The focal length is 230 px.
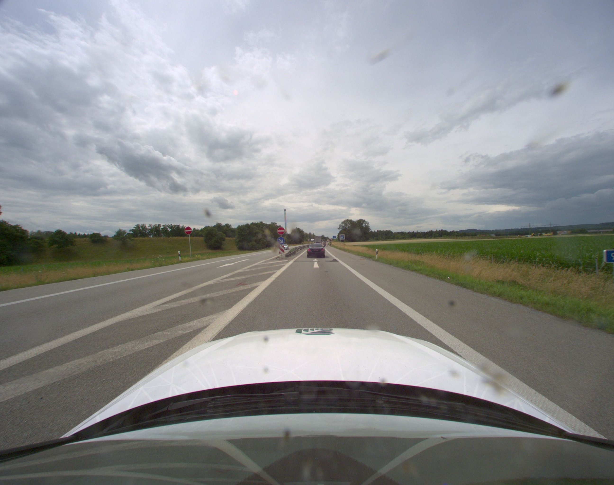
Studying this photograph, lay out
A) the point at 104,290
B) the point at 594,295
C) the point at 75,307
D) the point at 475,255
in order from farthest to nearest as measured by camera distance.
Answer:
the point at 475,255
the point at 594,295
the point at 104,290
the point at 75,307

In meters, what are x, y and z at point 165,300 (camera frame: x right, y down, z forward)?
(-3.85, 1.55, 6.07)

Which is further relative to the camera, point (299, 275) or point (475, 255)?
point (475, 255)

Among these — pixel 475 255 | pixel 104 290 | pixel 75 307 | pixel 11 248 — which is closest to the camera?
pixel 75 307

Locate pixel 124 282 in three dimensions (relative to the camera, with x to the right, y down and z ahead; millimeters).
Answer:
(-7466, 1633, 9155)

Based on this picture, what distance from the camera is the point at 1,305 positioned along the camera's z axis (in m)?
5.79

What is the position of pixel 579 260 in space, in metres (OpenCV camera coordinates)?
(14.61, 1.04, 12.54)

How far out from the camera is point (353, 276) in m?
10.7

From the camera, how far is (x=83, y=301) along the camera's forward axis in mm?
6070

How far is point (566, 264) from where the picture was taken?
12.8 metres

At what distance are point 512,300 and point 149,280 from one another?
40.6 feet

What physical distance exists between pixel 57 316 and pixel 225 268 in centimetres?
936

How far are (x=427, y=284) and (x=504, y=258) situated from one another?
525 inches

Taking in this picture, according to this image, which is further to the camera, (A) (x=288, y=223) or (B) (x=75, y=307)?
(A) (x=288, y=223)

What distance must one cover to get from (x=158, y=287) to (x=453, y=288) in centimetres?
1009

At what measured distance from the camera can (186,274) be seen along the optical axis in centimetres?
1163

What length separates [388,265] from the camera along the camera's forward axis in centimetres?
1542

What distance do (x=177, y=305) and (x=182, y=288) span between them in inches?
96.0

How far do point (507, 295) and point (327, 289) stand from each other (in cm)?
485

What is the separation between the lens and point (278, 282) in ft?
29.4

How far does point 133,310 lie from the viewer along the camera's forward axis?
5.22 m

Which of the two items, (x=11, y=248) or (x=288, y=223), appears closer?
(x=288, y=223)

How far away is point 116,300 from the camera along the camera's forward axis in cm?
623
